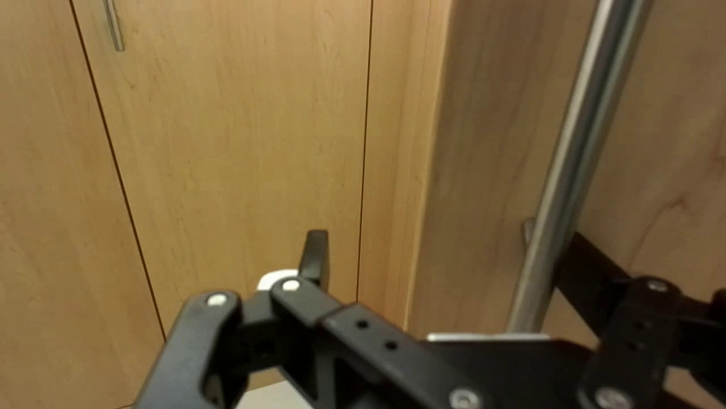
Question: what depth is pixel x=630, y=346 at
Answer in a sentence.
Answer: The camera depth at pixel x=630, y=346 is 0.085 m.

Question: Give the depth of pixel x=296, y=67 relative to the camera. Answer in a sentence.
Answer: Pixel x=296, y=67 appears at a camera distance of 0.673 m.

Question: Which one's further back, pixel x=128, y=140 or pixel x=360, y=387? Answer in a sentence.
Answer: As for pixel x=128, y=140 and pixel x=360, y=387, the farther away is pixel x=128, y=140.

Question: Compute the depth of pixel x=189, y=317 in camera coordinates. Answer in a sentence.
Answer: From the viewpoint of this photo, pixel x=189, y=317 is 0.099 m away.

